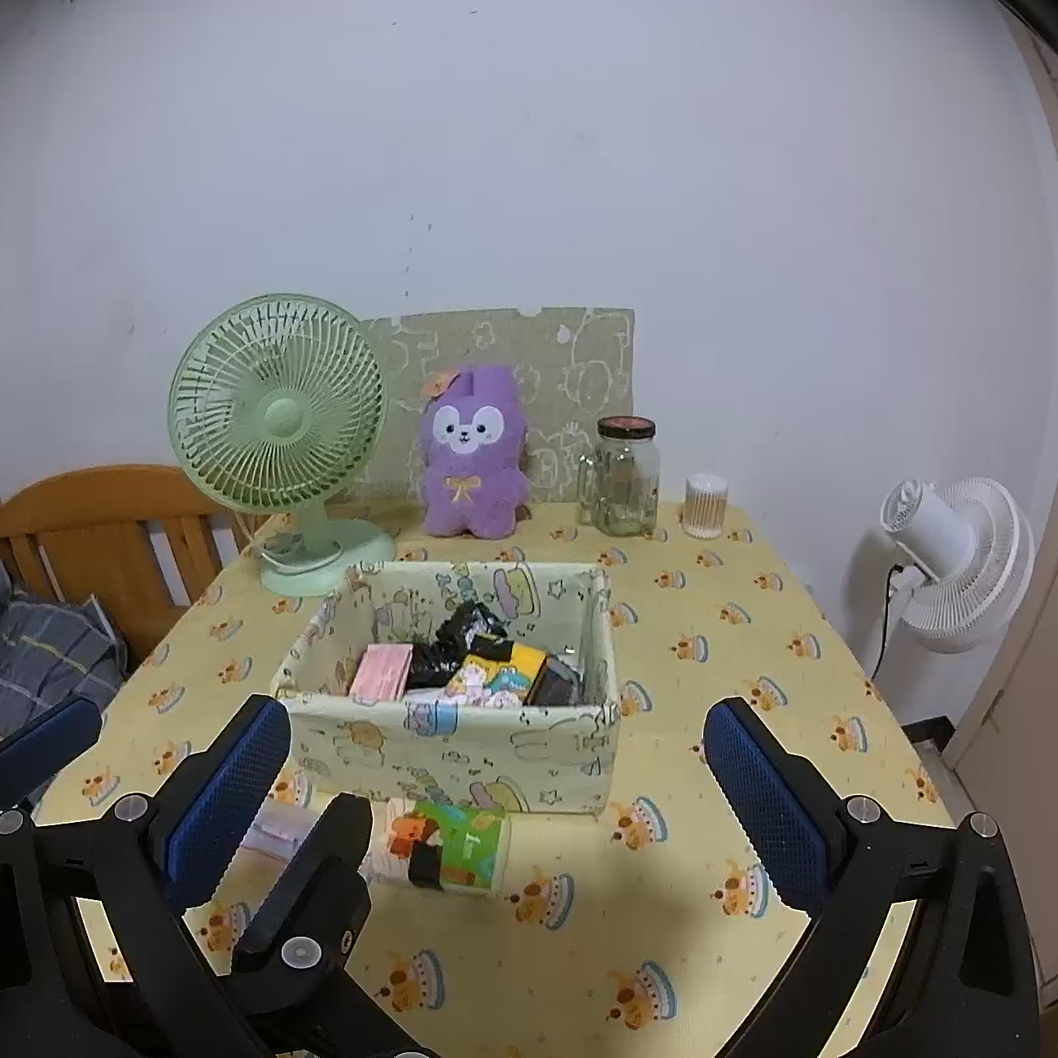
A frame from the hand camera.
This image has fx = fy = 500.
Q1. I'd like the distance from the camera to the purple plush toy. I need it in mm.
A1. 601 millimetres.

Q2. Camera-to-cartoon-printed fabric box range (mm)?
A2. 255 millimetres.

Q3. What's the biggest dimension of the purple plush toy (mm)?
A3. 219 millimetres.

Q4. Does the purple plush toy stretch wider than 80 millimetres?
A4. Yes.

